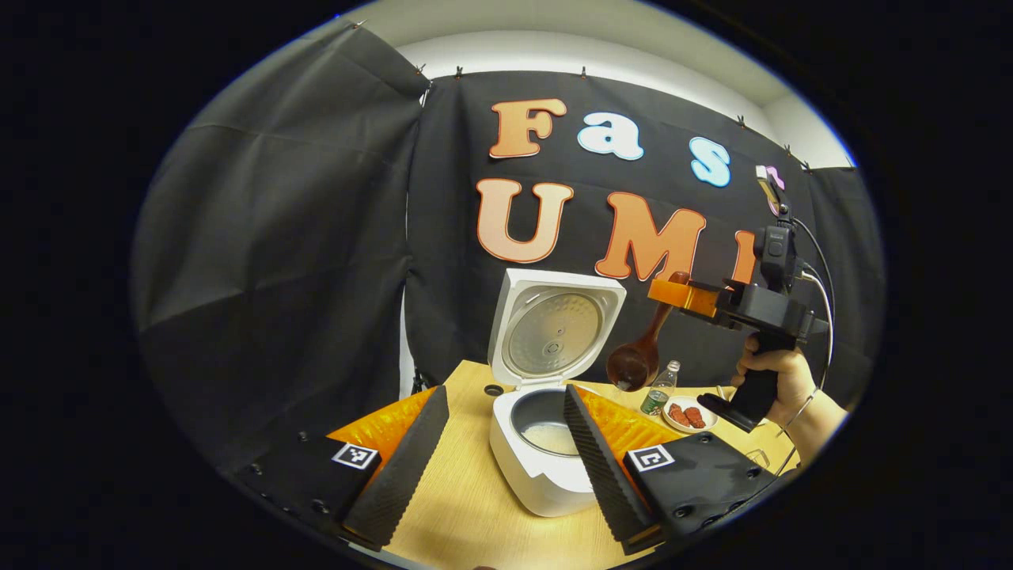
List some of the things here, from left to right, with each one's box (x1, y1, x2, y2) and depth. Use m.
black curtain: [406, 72, 884, 397], 0.953 m
orange letter: [476, 179, 574, 263], 0.807 m
white rice cooker: [488, 268, 626, 517], 0.414 m
orange letter: [489, 99, 567, 158], 0.724 m
blue letter: [578, 112, 644, 161], 0.661 m
orange letter: [595, 192, 706, 281], 0.710 m
clear plastic bottle: [640, 360, 681, 416], 0.474 m

